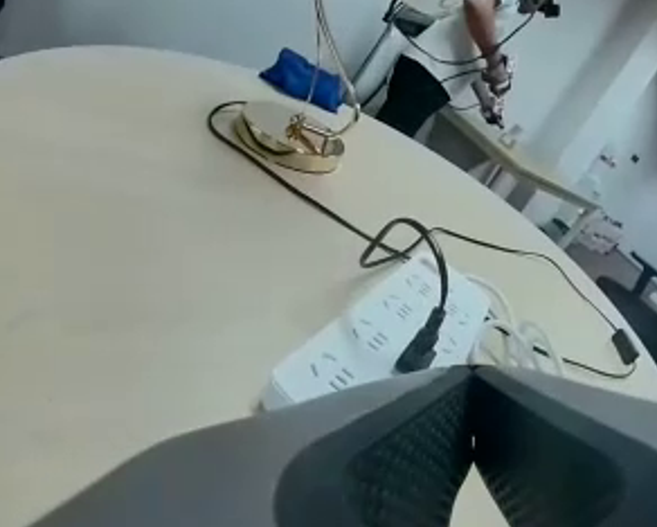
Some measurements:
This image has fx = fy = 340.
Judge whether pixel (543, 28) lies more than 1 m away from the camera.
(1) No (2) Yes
2
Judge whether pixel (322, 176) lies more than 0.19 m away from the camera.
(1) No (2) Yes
2
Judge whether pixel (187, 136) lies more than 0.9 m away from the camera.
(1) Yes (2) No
2
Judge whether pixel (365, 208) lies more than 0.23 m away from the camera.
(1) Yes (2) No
1
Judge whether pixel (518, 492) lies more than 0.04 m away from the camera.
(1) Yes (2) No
1
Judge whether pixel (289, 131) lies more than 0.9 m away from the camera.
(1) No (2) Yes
1
